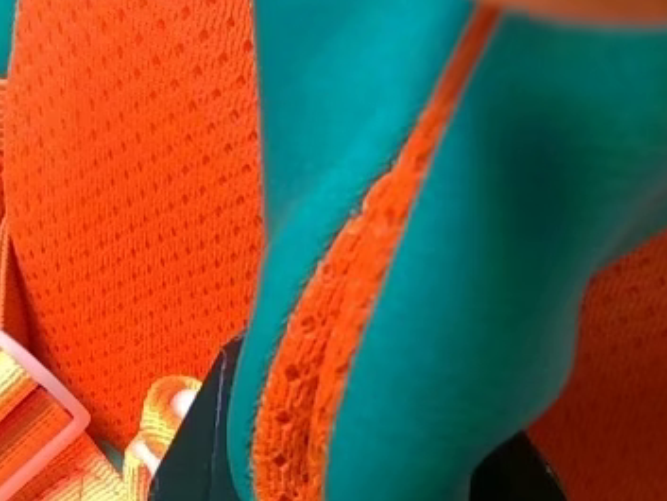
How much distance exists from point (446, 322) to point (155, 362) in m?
0.077

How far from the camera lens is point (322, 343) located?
0.064 meters

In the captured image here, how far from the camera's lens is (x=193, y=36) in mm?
104

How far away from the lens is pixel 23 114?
121 mm

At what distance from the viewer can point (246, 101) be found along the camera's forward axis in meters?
0.103

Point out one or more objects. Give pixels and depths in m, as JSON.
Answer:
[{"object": "teal-edged shoulder strap", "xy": [439, 290], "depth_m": 0.059}]

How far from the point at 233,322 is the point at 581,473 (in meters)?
0.055

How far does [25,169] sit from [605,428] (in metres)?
0.099

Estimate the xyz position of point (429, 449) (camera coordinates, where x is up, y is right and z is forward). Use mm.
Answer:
(-17, 8, 63)

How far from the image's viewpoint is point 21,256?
0.422 feet

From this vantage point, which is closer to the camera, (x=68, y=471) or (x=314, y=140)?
(x=314, y=140)

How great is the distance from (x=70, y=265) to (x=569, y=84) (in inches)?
3.76

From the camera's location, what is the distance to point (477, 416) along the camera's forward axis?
6.3 centimetres

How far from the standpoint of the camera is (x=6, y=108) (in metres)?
0.123

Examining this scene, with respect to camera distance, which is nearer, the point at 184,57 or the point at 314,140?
the point at 314,140

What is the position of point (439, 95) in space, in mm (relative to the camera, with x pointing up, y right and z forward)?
(11, 8, 57)

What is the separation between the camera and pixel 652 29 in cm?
5.1
